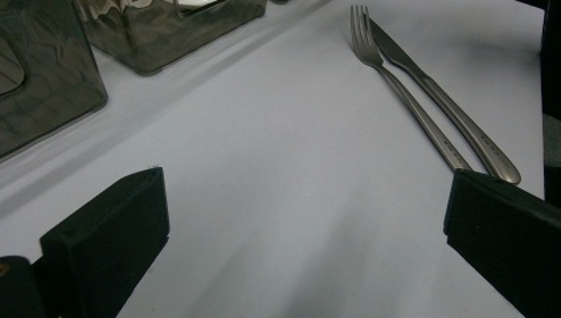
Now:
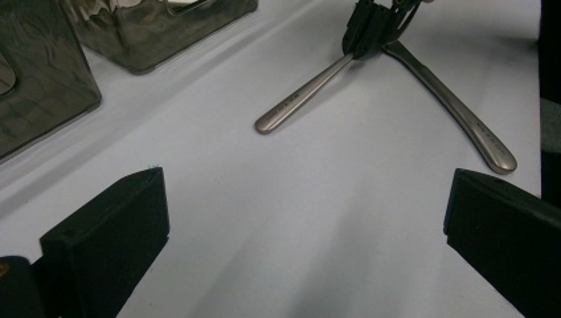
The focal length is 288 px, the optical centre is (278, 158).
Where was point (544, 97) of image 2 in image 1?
[544, 111]
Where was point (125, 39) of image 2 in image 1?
[133, 40]
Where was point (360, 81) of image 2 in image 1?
[365, 89]
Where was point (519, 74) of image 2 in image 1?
[523, 88]
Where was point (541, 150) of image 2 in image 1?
[544, 164]
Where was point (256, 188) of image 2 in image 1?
[259, 194]
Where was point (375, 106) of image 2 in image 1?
[379, 115]
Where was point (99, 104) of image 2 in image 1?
[105, 103]
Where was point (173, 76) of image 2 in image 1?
[180, 78]
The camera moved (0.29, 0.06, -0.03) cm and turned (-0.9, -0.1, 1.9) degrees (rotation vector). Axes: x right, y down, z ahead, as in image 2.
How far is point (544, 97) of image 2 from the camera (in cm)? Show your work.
In image 1: (544, 111)
Lens distortion: small
Without the rotation = (544, 111) rotated by (0.9, 0.1, -1.9) degrees = (544, 97)
Disparity in x = 544 - 544 = 0 px, too small to triangulate
Depth ≈ 24.8 cm
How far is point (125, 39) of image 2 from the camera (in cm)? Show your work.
In image 1: (133, 40)
Lens distortion: small
Without the rotation = (133, 40) rotated by (0.9, 0.1, -1.9) degrees = (129, 40)
Disparity in x = 129 - 125 = 4 px, too small to triangulate
Depth ≈ 17.9 cm
